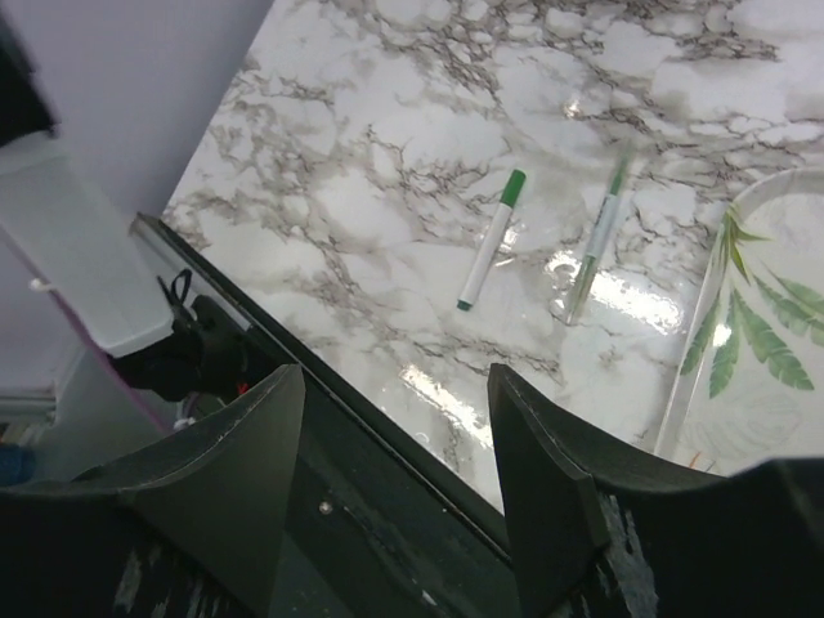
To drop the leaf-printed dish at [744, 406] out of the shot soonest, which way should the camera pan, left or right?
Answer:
left
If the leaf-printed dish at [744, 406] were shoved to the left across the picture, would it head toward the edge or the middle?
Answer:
the middle
